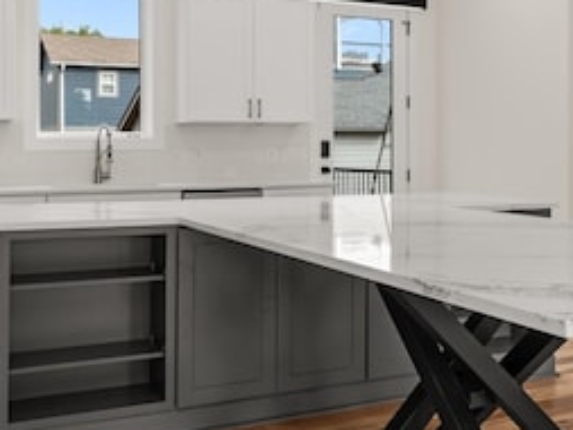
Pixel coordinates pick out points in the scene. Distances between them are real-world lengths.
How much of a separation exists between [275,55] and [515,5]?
1.75m

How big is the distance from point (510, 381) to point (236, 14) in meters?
3.99

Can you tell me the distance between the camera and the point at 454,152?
6.75 meters

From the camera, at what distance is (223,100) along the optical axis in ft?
19.0

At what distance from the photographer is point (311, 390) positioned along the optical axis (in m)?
3.50

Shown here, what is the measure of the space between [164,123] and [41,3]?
1.13 meters

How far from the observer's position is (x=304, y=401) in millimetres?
3485

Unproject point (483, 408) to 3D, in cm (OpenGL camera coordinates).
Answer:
(55, -53, -244)

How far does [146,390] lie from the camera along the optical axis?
3.35 meters

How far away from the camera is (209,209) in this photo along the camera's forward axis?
3.48 m

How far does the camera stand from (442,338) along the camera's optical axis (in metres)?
2.17

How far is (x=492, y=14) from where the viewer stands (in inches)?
245

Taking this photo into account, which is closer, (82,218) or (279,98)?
(82,218)

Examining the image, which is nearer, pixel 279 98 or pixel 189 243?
pixel 189 243

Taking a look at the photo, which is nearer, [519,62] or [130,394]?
[130,394]

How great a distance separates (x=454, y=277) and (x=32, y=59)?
14.1 ft

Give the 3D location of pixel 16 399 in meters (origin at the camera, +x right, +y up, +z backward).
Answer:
(-1.00, -0.68, -3.24)

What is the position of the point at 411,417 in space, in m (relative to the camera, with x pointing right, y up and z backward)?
(0.37, -0.59, -2.57)

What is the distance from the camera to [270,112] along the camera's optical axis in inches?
234

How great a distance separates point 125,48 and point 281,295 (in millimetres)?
3050

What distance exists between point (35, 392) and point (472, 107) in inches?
168
